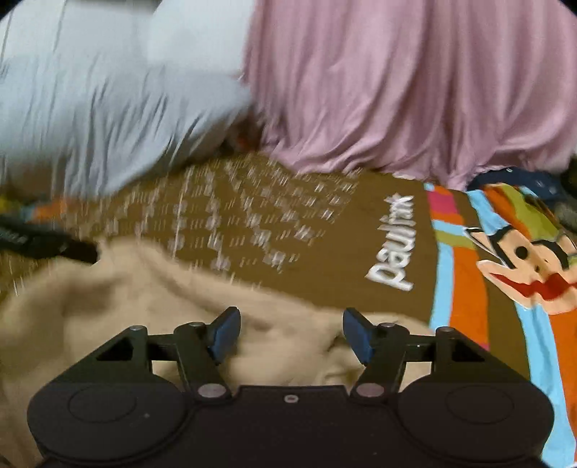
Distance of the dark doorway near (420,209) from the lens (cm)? Dark doorway not visible
